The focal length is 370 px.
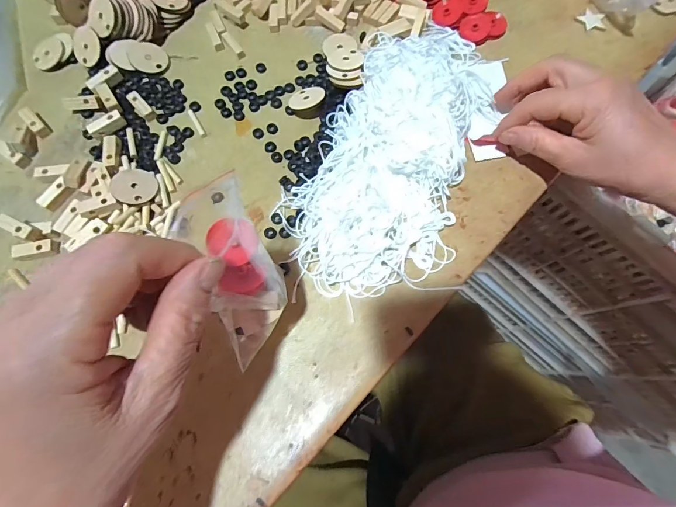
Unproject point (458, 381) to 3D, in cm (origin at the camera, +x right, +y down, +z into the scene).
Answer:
(12.9, 13.7, 39.2)

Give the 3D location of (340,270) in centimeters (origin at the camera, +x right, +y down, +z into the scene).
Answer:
(0.2, 1.3, 28.5)

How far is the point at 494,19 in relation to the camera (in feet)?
1.179

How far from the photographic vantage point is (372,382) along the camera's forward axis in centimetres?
27.1

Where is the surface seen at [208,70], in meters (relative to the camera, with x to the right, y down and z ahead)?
(-0.126, -0.179, 0.357)

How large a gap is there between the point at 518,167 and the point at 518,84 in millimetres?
68

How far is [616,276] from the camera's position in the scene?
1.532 ft

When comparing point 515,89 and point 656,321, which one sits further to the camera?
point 656,321

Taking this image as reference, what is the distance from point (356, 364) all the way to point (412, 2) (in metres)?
0.353

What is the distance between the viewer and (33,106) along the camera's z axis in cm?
34.2

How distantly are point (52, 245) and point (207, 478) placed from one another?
220mm

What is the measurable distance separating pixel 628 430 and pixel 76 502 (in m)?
0.986

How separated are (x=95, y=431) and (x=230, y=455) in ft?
0.493

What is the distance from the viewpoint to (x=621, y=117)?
244 millimetres

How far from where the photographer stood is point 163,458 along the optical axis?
25.2 centimetres

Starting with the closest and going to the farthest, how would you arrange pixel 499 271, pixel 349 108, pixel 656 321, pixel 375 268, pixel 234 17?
pixel 375 268 → pixel 349 108 → pixel 234 17 → pixel 656 321 → pixel 499 271

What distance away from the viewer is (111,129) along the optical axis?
0.326m

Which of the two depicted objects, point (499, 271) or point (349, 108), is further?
point (499, 271)

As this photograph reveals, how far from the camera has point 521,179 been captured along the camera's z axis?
31.7 centimetres

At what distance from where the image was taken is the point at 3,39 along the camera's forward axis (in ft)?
1.183

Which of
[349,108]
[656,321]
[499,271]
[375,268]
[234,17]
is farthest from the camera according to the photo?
[499,271]

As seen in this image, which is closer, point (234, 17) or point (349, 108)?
point (349, 108)

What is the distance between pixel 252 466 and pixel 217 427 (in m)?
0.038
